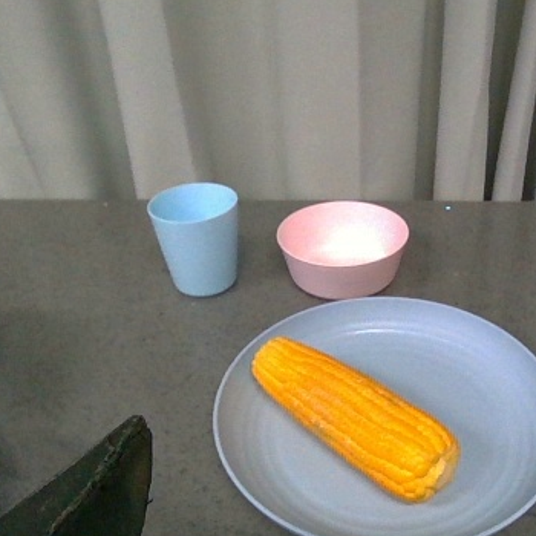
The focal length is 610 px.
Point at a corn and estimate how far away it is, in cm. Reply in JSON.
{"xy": [366, 423], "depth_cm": 36.3}
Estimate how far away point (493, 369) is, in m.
0.450
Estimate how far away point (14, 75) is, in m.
0.661
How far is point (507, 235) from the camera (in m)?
0.664
